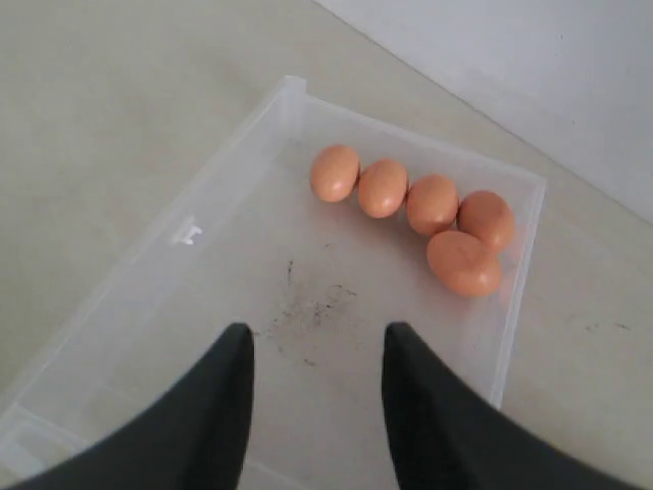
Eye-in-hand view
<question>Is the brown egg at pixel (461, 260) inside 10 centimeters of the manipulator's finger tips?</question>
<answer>No</answer>
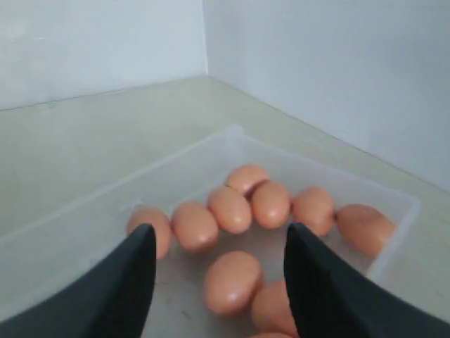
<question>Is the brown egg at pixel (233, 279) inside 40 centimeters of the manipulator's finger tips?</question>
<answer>Yes</answer>
